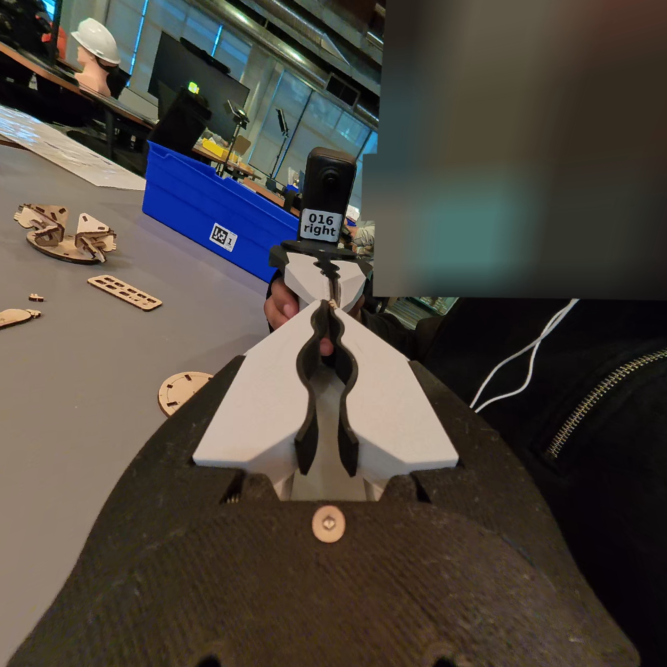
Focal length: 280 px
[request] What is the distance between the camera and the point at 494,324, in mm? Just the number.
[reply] 269
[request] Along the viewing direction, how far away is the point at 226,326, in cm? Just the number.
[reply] 29.7
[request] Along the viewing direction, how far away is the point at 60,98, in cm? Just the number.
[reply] 173.0
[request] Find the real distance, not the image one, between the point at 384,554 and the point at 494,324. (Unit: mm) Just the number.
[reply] 270
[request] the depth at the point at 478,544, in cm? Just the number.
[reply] 4.8
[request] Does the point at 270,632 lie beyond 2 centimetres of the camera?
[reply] yes
